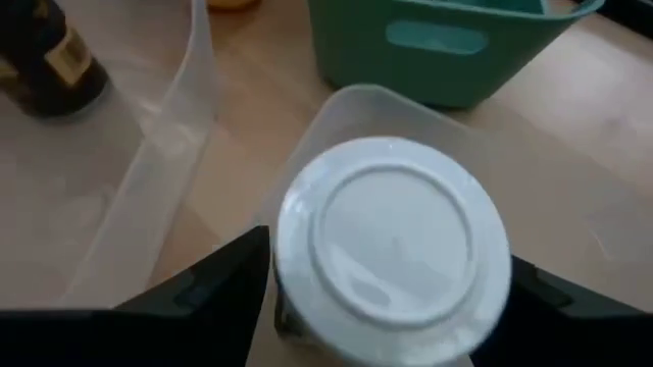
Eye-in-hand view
> In image space from the wrist cam, does the gripper go up or down toward the label at (68, 57)? Tell me briefly.
Up.
> By how much, and which way, is the label at (68, 57) off to the side of the gripper? I need it in cm. Tell me briefly.
From here, 14.0 cm left.
> How far in front of the end effector tip, along its axis, is the label at (68, 57)? I need it in cm. Tell me briefly.
The label at (68, 57): 8.0 cm.
> Sideways distance, fingertips to the white cap at (393, 253)? I need it in cm. Tell me briefly.
Best guess: 0.3 cm right.
